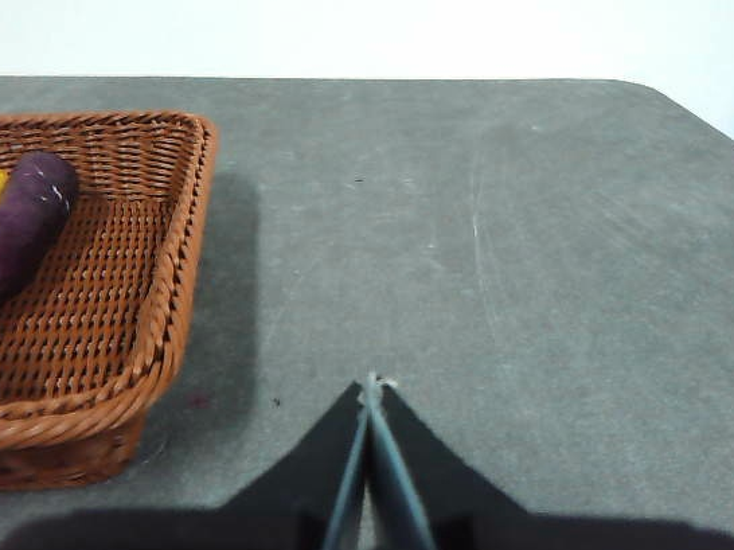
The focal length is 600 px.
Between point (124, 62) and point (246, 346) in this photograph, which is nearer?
point (246, 346)

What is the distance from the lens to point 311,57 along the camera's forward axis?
695 millimetres

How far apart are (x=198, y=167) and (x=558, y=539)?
1.086ft

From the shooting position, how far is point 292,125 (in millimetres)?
590

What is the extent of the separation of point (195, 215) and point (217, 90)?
0.405 meters

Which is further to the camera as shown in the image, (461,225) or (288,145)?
(288,145)

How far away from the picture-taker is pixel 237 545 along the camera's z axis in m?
0.054

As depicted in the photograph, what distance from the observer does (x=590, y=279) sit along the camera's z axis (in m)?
0.385

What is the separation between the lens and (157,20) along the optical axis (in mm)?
660

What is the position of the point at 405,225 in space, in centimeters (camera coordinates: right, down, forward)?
(2.8, -3.6, 43.5)

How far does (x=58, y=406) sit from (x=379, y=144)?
0.410m

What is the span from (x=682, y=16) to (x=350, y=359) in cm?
62.1

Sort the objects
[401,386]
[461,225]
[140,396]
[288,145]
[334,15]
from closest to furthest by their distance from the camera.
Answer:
[140,396] < [401,386] < [461,225] < [288,145] < [334,15]

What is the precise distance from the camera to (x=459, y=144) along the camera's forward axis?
0.564 m

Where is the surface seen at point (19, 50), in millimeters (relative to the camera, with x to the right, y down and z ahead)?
(-378, -245, 669)

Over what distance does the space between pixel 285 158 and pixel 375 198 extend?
0.104 metres

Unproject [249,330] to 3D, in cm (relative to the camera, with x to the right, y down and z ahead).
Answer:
(-6.5, 3.0, 33.4)

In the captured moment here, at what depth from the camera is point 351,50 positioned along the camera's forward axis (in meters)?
0.693

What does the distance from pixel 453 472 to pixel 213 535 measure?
0.044 m

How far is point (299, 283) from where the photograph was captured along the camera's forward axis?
0.372m

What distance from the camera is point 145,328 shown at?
0.240 m

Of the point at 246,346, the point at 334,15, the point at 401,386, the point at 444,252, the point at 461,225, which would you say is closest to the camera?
the point at 401,386

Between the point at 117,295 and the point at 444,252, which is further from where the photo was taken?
the point at 444,252
